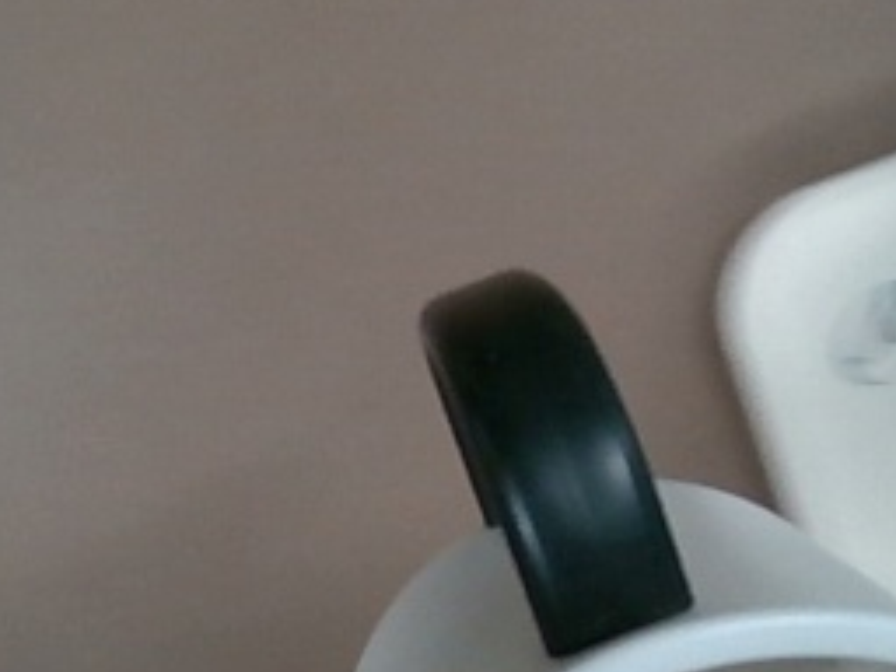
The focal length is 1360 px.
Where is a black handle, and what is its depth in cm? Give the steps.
Location: (547, 442)
Edge pixels: (486, 281), (621, 634)
Size in pixels = sqrt((621 - 486)^2 + (634 - 281)^2) = 378 px
Physical size: about 3.8 cm
Distance from the camera = focal length * physical size / size in pixels = 1360 * 3.8 / 378 = 13.7 cm
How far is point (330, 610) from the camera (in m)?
0.42
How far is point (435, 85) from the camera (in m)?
0.39
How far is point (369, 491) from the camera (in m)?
0.41
